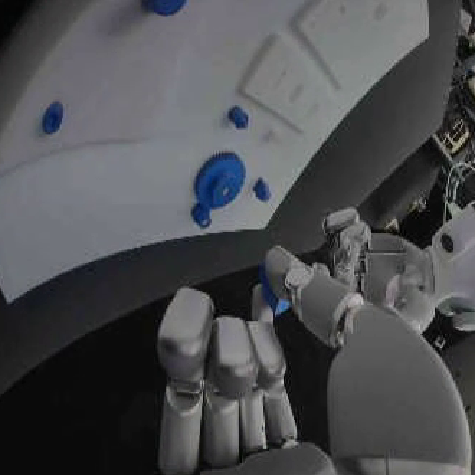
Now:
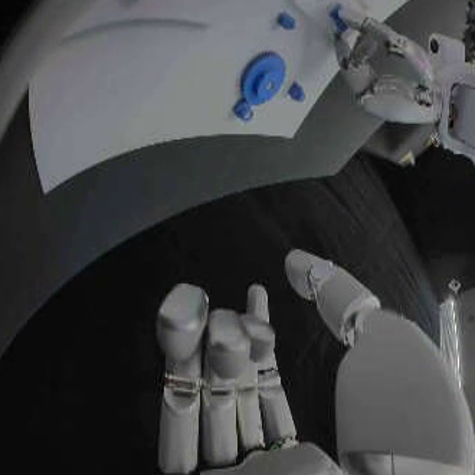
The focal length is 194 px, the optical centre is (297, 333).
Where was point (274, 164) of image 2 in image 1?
[246, 253]
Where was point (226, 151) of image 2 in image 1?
[190, 251]
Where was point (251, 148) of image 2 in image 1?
[218, 244]
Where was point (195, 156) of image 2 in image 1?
[155, 260]
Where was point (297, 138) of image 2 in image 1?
[270, 227]
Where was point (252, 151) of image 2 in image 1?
[220, 246]
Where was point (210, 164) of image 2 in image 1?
[174, 264]
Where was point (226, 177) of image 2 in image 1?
[194, 272]
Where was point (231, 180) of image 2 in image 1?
[199, 273]
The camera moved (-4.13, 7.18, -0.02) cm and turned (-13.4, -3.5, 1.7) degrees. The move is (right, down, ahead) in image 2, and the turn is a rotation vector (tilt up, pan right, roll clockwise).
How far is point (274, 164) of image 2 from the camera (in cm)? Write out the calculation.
In image 1: (246, 253)
Lens distortion: too large to triangulate
Depth ≈ 36.3 cm
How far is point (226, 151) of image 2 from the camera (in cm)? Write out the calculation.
In image 1: (190, 251)
Lens distortion: too large to triangulate
Depth ≈ 23.7 cm
